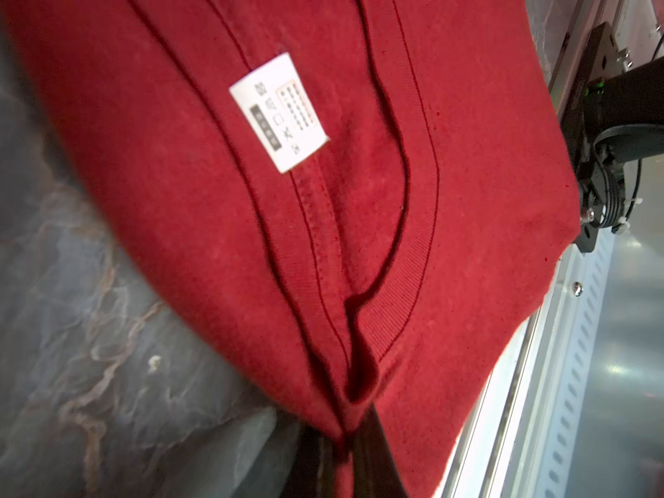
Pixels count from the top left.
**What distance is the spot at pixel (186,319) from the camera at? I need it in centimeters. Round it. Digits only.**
8

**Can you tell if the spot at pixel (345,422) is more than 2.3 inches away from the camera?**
Yes.

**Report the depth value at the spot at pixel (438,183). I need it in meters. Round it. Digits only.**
0.12

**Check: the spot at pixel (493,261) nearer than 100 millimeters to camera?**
No.

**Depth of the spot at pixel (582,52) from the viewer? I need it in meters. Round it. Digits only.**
0.23

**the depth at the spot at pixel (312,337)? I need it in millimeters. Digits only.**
91

